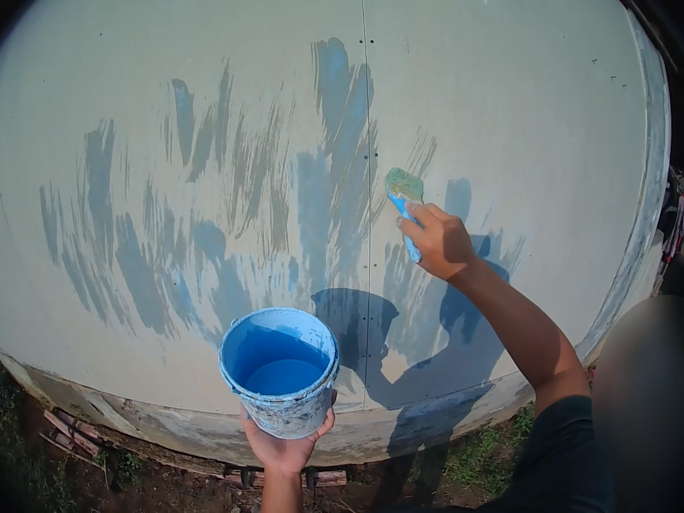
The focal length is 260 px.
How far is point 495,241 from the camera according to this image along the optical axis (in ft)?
1.76

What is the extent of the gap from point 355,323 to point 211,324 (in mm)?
351

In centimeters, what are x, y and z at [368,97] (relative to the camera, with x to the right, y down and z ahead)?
(4.4, -26.6, 38.1)

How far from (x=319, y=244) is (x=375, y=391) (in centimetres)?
54.9

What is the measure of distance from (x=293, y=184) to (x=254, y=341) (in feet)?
0.89

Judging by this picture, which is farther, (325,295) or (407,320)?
(407,320)

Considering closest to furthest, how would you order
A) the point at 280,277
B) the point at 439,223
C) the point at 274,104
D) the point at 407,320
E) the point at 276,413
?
the point at 276,413 → the point at 439,223 → the point at 274,104 → the point at 280,277 → the point at 407,320

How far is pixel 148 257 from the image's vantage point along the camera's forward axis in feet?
1.52

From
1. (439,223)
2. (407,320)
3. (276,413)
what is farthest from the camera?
(407,320)

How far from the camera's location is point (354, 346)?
0.64m

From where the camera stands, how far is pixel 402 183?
442 mm

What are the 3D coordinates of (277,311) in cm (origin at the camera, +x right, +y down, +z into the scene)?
(-9.5, 8.0, 37.6)

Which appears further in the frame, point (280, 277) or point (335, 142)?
point (280, 277)

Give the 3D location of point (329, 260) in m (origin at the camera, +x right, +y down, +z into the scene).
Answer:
(-0.024, 0.008, 0.514)

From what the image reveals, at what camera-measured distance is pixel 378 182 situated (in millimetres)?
452

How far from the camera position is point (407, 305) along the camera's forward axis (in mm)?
592

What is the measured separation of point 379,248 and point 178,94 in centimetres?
48.5

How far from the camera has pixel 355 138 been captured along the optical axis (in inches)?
16.24

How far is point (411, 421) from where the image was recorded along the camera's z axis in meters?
0.89

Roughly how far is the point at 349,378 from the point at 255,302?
0.37 meters

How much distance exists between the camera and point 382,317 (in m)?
0.60

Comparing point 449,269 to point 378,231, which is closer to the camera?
point 449,269

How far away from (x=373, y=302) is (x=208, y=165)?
44.0 cm
